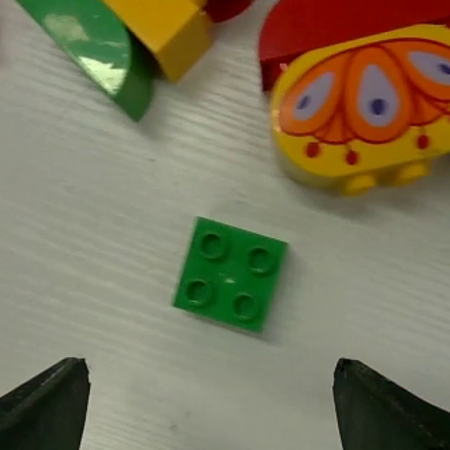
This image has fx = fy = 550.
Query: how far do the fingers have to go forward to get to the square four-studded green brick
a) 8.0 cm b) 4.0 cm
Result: b
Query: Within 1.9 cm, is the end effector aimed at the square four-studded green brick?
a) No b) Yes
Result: b
